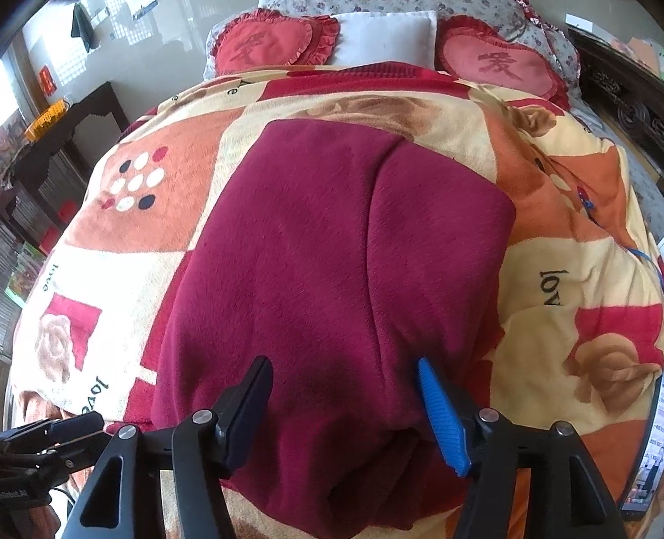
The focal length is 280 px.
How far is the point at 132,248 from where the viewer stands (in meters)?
0.282

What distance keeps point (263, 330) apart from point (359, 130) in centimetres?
15.0

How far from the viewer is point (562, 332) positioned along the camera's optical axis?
6.15 inches

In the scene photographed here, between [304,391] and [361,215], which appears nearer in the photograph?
[304,391]

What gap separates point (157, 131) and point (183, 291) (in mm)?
413

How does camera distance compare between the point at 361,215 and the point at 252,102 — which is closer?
the point at 361,215

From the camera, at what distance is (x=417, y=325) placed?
4.87 inches

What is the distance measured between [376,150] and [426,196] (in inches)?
1.79

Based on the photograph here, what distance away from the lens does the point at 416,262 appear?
135 mm

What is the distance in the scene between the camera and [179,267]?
0.250 meters

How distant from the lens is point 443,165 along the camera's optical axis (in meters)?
0.158

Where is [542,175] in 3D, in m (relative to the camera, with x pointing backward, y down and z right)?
(-0.235, -0.114, 0.238)

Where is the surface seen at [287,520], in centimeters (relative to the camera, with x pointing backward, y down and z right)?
(-8.7, 11.6, -2.2)

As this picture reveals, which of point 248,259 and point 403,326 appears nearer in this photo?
point 403,326

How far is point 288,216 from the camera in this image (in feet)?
0.522

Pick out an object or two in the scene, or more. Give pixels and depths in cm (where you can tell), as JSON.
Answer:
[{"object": "dark table", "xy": [65, 153]}, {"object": "white pillow", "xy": [387, 32]}, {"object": "patterned blanket", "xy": [128, 260], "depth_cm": 27.1}, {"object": "dark red fleece garment", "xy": [338, 265], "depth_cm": 14.1}]

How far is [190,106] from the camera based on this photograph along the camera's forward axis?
0.383 metres

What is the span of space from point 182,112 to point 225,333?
45.1 centimetres
